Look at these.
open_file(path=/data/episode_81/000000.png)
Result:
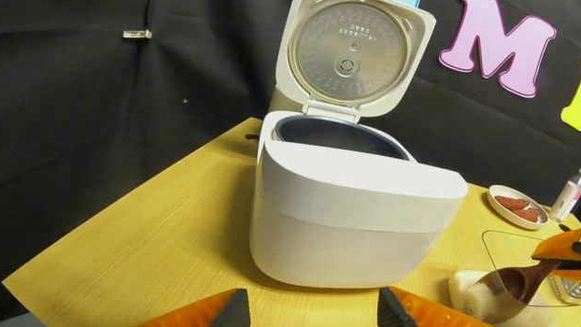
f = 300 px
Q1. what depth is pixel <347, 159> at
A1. From the lens, pixel <347, 159> is about 278mm away.

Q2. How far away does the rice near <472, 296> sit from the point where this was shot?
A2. The z-distance from the camera to the rice near <472, 296> is 295mm.

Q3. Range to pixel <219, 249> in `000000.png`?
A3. Measured from the camera, pixel <219, 249> in `000000.png` is 372mm away.

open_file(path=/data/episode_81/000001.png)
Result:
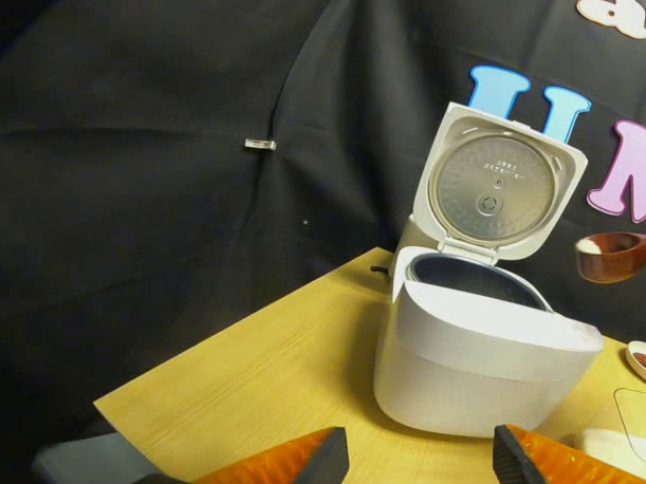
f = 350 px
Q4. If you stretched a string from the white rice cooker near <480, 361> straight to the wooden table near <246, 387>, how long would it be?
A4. Between the white rice cooker near <480, 361> and the wooden table near <246, 387>, the distance is 267mm.

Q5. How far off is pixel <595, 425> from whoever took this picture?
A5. The estimated depth of pixel <595, 425> from the camera is 310mm.

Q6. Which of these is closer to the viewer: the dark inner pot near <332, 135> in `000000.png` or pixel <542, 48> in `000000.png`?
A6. The dark inner pot near <332, 135> in `000000.png` and pixel <542, 48> in `000000.png` differ in depth, and the closer of them is the dark inner pot near <332, 135> in `000000.png`.

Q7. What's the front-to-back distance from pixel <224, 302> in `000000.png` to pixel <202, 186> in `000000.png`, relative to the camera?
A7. Relative to the camera, pixel <202, 186> in `000000.png` is deeper than pixel <224, 302> in `000000.png` by 375mm.

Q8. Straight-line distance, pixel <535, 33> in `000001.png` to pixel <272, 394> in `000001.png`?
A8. The direct distance between pixel <535, 33> in `000001.png` and pixel <272, 394> in `000001.png` works out to 1090mm.

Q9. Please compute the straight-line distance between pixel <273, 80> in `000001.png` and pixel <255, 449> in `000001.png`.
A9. Pixel <273, 80> in `000001.png` and pixel <255, 449> in `000001.png` sit about 929mm from each other.

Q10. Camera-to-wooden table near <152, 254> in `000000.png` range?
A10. The range from the camera to the wooden table near <152, 254> in `000000.png` is 333mm.

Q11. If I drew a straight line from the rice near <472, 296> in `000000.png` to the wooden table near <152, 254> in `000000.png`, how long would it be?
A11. The straight-line distance between the rice near <472, 296> in `000000.png` and the wooden table near <152, 254> in `000000.png` is 411mm.

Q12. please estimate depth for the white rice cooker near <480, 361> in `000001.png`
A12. The white rice cooker near <480, 361> in `000001.png` is at a depth of 254mm.

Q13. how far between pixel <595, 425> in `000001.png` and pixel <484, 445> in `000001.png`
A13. The vector from pixel <595, 425> in `000001.png` to pixel <484, 445> in `000001.png` has a length of 223mm.

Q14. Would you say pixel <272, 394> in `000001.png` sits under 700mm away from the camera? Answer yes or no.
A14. Yes

